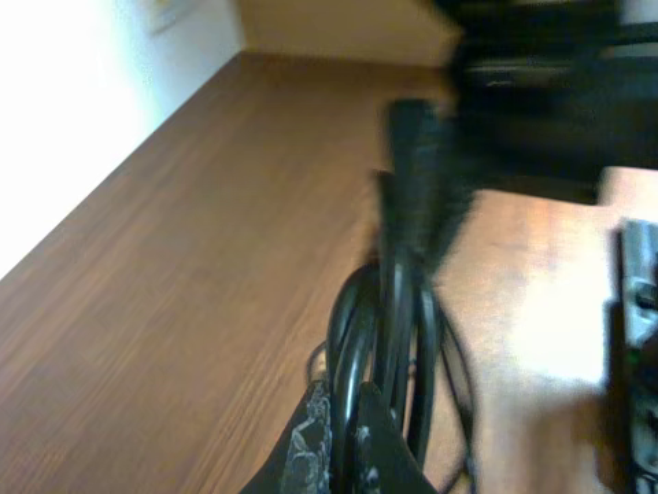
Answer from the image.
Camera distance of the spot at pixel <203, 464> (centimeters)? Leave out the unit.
41.4
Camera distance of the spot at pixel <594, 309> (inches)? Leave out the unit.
18.4
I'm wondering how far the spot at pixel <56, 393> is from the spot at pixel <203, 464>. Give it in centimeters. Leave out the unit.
19.2
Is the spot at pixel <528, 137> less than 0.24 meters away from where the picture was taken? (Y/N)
Y
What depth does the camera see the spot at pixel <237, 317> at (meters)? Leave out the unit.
0.519
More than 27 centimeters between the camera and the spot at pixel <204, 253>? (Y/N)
Y
